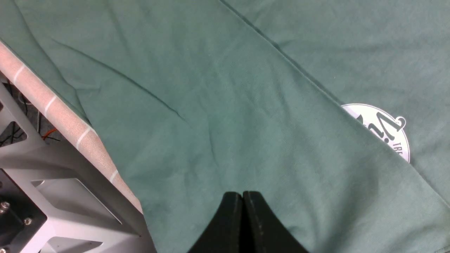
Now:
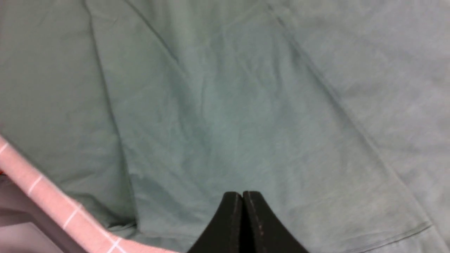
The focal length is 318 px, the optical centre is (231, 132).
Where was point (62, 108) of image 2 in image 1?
[107, 61]
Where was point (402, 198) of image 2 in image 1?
out of view
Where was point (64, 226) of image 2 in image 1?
[112, 178]
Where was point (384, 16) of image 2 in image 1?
out of view
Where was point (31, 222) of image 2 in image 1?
[76, 179]
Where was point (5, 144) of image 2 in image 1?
[54, 97]
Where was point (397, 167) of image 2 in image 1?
out of view
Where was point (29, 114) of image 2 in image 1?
[76, 67]
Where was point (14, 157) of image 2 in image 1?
[62, 109]
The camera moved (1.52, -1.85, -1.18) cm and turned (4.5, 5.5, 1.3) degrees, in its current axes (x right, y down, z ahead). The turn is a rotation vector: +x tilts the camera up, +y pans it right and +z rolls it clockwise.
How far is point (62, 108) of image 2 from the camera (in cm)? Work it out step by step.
Same point in image 1: (107, 61)
Lens distortion: small
Corrected for the turn = (107, 61) rotated by (-4.5, -5.5, -1.3) degrees = (71, 88)
Disparity in y = 88 - 108 = -20 px
Pixels from centre = 88 - 132 = -44 px
Depth = (focal length * move down - pixels from centre * move ahead) / disparity = (318 * (-1.85) - (-44) * (-1.18)) / (-20) = (-588.3 - 51.92) / (-20) = -640.22 / (-20) = 32.0 cm
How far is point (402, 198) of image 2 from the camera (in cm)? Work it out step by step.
Same point in image 1: out of view, so can't triangulate
Estimated depth ≈ 27.4 cm
